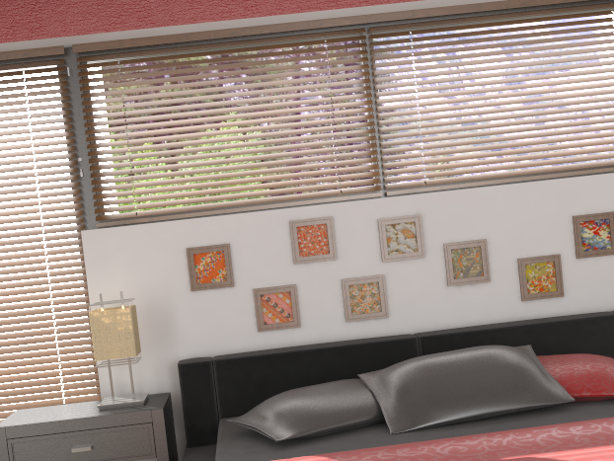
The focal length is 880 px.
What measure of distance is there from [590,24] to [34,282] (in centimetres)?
305

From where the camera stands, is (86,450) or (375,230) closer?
(86,450)

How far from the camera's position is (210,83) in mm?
4295

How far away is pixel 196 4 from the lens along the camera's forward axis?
412 centimetres

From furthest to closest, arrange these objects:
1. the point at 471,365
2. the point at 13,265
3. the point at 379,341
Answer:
the point at 13,265 → the point at 379,341 → the point at 471,365

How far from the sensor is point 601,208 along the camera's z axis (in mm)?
4158

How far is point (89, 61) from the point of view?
169 inches

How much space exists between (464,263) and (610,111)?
3.73 ft

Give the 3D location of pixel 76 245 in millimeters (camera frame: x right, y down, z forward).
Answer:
(-1141, 73, 4295)

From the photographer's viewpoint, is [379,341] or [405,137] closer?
[379,341]

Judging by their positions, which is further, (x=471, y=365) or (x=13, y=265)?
(x=13, y=265)

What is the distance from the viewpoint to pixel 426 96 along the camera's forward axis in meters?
4.39

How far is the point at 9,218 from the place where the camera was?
423 cm

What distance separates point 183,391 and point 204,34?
5.65 feet

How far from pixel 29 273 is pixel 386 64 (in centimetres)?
203

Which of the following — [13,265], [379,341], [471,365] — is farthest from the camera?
[13,265]

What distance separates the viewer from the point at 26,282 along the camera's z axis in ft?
13.8

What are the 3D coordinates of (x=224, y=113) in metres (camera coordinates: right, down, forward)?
(-0.41, -0.58, 4.36)

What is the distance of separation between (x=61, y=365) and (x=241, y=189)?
1238 mm

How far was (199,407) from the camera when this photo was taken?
381 centimetres

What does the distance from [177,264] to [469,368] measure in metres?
1.43

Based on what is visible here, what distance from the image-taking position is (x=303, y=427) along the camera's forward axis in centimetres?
318

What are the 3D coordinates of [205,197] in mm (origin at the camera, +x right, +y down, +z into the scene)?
(-497, -159, 4300)
